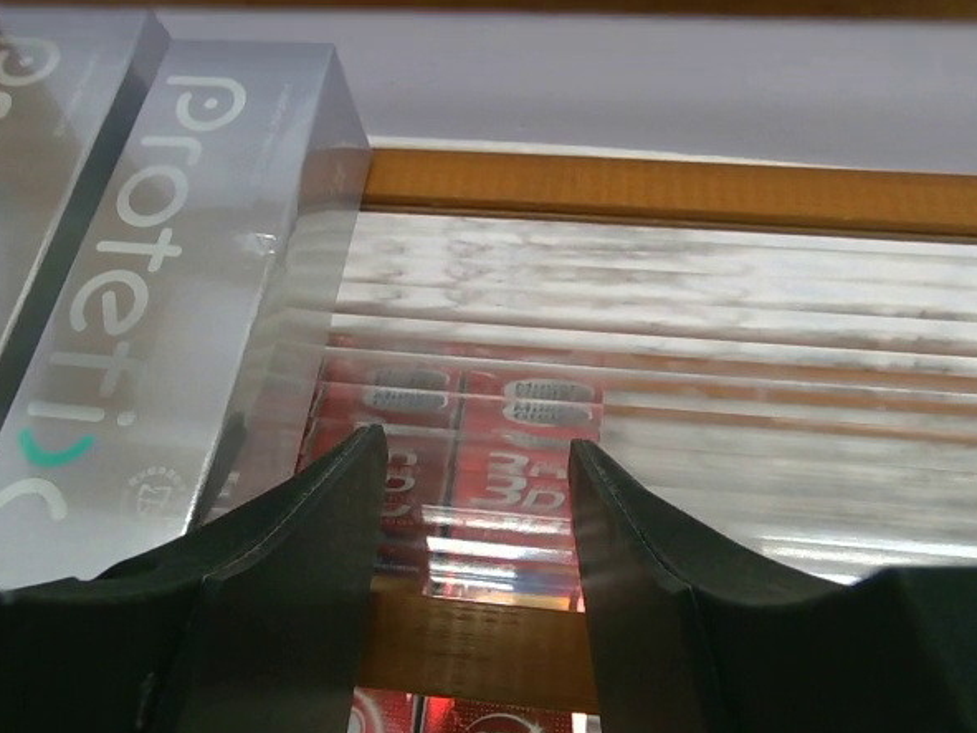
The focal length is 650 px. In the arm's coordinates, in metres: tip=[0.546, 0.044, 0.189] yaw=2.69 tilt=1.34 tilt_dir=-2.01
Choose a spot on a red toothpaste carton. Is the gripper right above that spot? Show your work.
Red toothpaste carton: at (465, 732)
Where the gripper would land: (492, 548)
Gap right in the picture ≈ -0.009 m
Gap up in the picture ≈ -0.060 m
Picture right, in the arm's axes = (cos(yaw), sin(yaw)) = (cos(2.69), sin(2.69)) = (-0.900, 0.436)
Picture up, in the arm's axes = (-sin(yaw), cos(yaw)) = (-0.436, -0.900)
Move = gap right · picture right + gap up · picture up = -0.009 · (-0.900, 0.436) + (-0.060) · (-0.436, -0.900) = (0.034, 0.050) m
Target = tip + move = (0.546, 0.044) + (0.034, 0.050) = (0.580, 0.094) m
Length of the move = √(0.034² + 0.050²) = 0.060 m
Lined up (within 0.02 m)? 0.060 ≥ 0.02, so no
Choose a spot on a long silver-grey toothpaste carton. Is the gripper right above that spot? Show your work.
Long silver-grey toothpaste carton: at (185, 333)
Where the gripper would land: (492, 548)
Gap right in the picture ≈ -0.054 m
Gap up in the picture ≈ 0.015 m
Picture right, in the arm's axes = (cos(yaw), sin(yaw)) = (cos(2.69), sin(2.69)) = (-0.900, 0.436)
Picture up, in the arm's axes = (-sin(yaw), cos(yaw)) = (-0.436, -0.900)
Move = gap right · picture right + gap up · picture up = -0.054 · (-0.900, 0.436) + 0.015 · (-0.436, -0.900) = (0.042, -0.037) m
Target = tip + move = (0.546, 0.044) + (0.042, -0.037) = (0.588, 0.007) m
Length of the move = √(0.042² + (-0.037)²) = 0.056 m
Lined up (within 0.02 m)? 0.056 ≥ 0.02, so no
